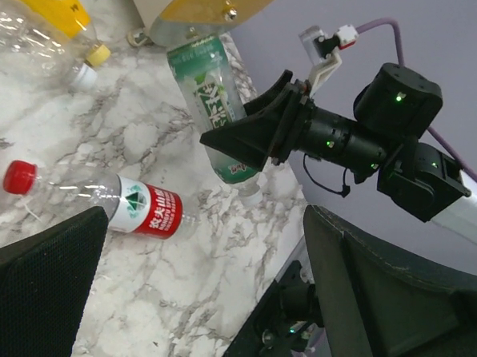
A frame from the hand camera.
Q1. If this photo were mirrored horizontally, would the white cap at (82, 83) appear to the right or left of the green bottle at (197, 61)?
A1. Right

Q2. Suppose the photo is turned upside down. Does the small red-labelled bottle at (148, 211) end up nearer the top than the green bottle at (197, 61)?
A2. Yes

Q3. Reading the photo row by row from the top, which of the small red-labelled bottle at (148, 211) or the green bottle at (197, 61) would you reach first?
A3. The green bottle

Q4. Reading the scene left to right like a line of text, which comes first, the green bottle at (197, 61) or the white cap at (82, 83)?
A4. The white cap

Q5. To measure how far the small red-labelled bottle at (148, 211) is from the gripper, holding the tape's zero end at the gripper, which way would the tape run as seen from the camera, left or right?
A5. Left

